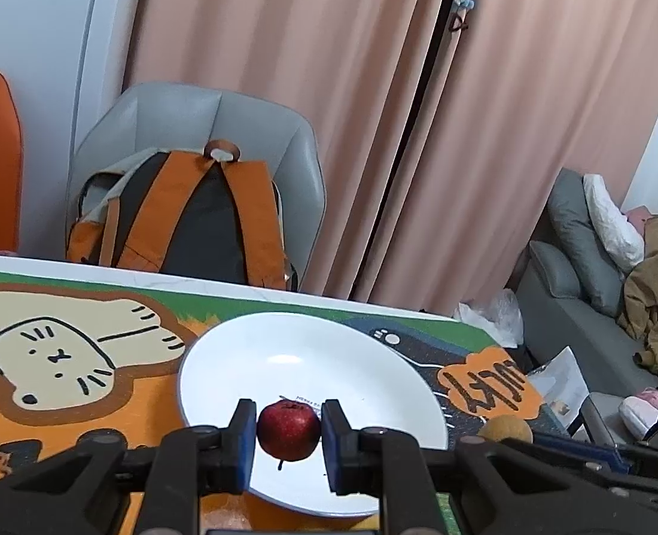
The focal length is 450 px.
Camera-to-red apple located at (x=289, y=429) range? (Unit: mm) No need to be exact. 128
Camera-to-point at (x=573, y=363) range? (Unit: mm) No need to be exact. 1556
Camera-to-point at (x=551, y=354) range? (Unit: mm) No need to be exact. 1742
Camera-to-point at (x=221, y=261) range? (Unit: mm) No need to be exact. 670
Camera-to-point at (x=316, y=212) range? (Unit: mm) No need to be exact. 786
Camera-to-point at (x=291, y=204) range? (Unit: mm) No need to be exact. 782
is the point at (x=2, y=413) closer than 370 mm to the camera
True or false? True.
